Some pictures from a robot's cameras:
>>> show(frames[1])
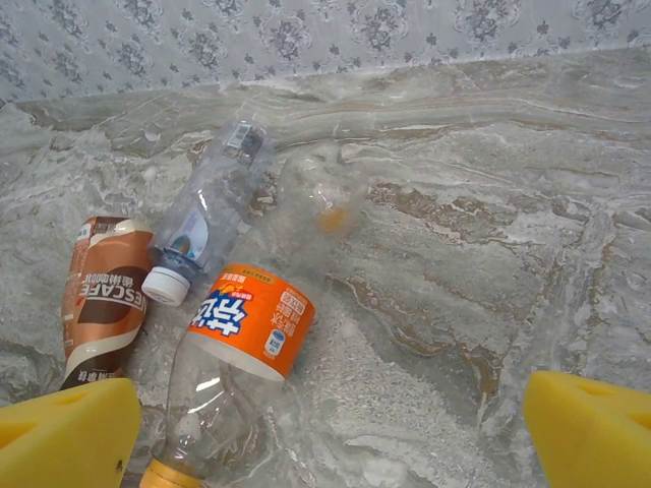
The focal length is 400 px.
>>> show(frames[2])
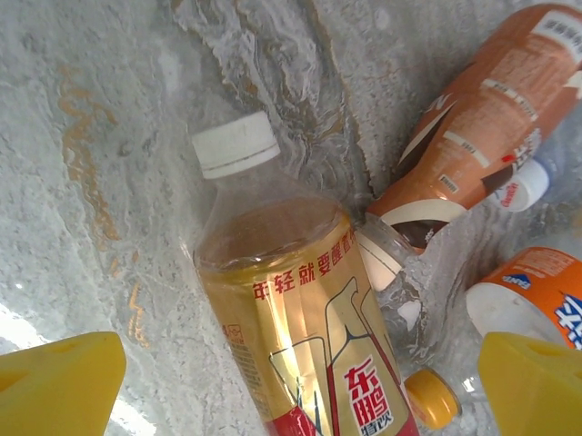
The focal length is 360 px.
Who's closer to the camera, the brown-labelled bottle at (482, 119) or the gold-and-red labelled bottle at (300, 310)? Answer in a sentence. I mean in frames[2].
The brown-labelled bottle at (482, 119) and the gold-and-red labelled bottle at (300, 310) differ in depth, and the closer of them is the gold-and-red labelled bottle.
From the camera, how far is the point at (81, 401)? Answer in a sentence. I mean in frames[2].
The point at (81, 401) has a depth from the camera of 7.8cm.
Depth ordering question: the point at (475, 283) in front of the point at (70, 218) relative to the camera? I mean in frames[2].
No
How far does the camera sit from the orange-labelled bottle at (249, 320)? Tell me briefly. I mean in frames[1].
The orange-labelled bottle at (249, 320) is at a depth of 22.9cm.
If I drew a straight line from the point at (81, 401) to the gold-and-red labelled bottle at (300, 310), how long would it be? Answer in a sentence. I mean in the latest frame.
The 3D distance between the point at (81, 401) and the gold-and-red labelled bottle at (300, 310) comes to 6.8cm.
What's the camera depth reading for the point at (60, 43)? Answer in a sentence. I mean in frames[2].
From where the picture was taken, the point at (60, 43) is about 13.4cm away.
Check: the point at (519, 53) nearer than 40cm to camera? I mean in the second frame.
Yes
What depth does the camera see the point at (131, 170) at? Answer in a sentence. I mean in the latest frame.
Seen from the camera, the point at (131, 170) lies at a depth of 15.1cm.
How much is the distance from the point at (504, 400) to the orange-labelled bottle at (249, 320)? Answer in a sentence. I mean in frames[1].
distance from the point at (504, 400) to the orange-labelled bottle at (249, 320) is roughly 15.9cm
